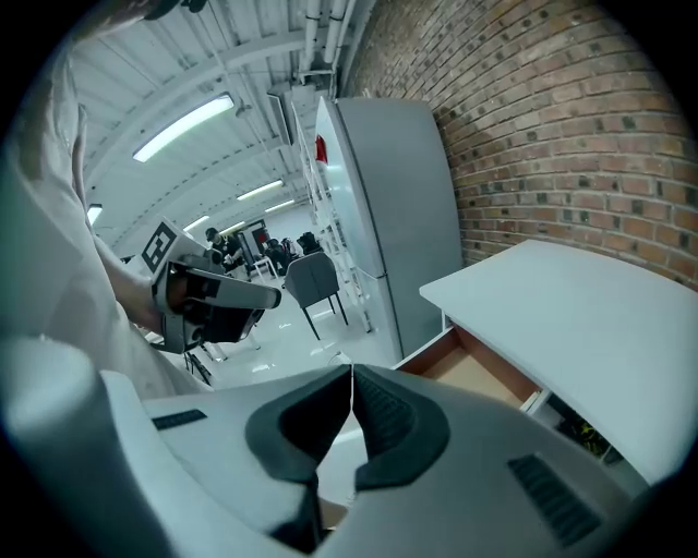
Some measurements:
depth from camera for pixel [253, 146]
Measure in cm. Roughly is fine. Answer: 225 centimetres
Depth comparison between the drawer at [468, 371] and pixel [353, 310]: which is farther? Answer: Pixel [353, 310]
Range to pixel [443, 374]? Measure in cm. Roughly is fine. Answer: 44 centimetres
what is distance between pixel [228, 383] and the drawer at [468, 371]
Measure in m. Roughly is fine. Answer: 1.93 metres
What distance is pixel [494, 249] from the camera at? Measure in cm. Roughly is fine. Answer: 69 centimetres
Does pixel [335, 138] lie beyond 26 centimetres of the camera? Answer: Yes
